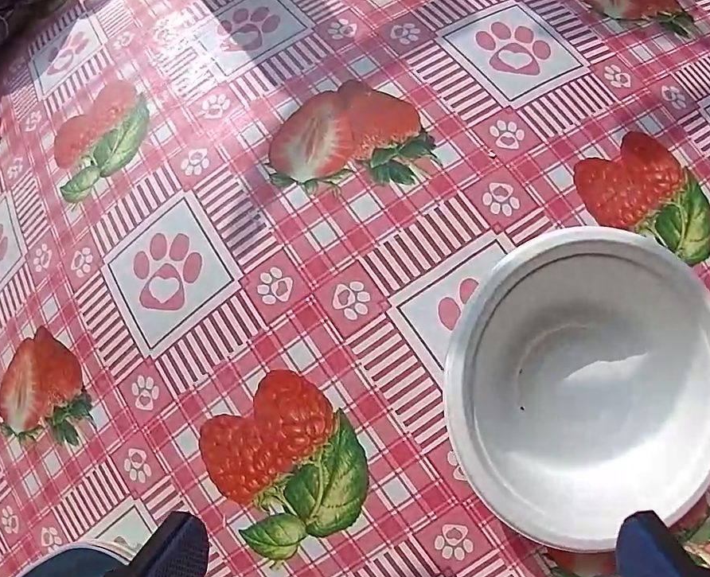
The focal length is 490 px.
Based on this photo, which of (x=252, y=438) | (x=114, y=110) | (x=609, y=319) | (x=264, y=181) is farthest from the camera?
(x=114, y=110)

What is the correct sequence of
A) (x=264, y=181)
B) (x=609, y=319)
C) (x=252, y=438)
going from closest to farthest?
(x=609, y=319), (x=252, y=438), (x=264, y=181)

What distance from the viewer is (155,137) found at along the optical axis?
11.37 inches

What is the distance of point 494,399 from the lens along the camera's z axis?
0.204 metres

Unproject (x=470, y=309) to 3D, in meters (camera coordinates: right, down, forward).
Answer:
(0.044, 0.008, 0.182)

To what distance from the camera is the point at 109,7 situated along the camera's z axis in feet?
1.108

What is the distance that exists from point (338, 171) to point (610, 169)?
15.1 centimetres

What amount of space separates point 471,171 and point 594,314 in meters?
0.099

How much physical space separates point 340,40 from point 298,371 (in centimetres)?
20.7

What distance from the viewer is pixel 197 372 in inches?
9.79

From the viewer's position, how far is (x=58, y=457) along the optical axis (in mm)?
251

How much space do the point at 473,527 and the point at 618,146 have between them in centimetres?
22.5

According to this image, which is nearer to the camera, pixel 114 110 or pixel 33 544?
pixel 33 544

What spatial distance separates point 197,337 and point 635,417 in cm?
22.8

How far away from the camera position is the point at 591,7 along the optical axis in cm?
27.5

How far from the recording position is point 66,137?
0.305 meters

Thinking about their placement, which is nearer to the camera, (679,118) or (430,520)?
(430,520)

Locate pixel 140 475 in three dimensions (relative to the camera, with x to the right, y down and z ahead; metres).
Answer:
(-0.123, 0.098, 0.240)

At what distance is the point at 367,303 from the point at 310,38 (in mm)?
183

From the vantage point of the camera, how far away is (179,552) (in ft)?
0.307

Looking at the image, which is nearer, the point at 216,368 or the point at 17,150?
the point at 216,368

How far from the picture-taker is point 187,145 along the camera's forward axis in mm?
283

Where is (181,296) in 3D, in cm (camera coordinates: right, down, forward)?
(-9.6, 0.2, 25.9)
